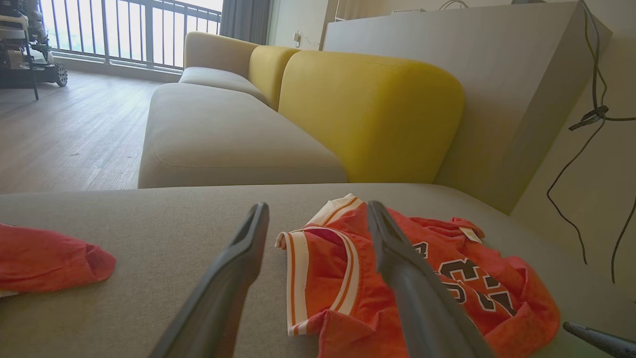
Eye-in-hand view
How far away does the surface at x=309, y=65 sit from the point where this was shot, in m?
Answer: 1.172 m
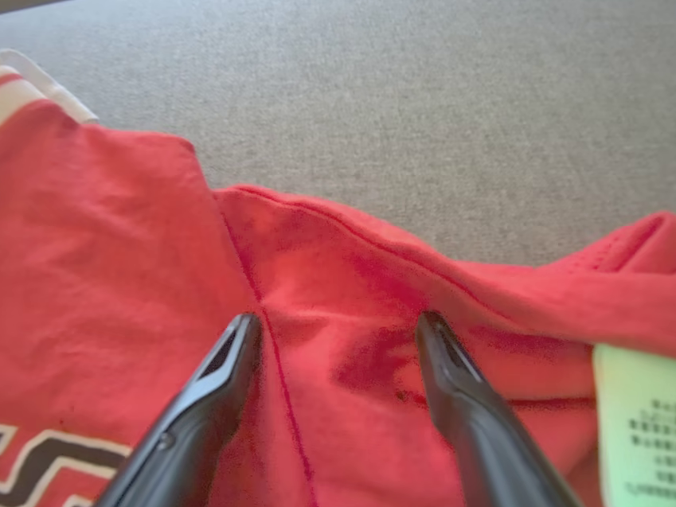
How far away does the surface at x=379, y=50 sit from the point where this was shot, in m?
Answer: 0.194 m
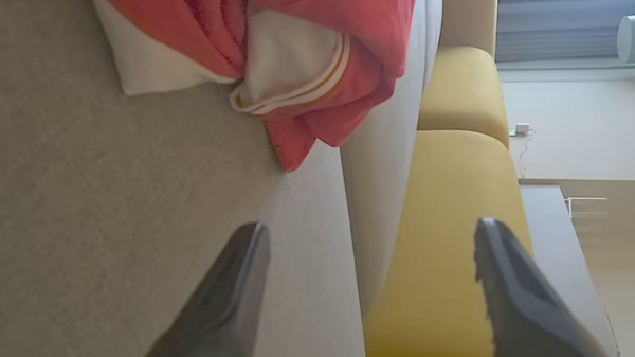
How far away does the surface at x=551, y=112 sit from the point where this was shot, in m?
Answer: 2.414 m
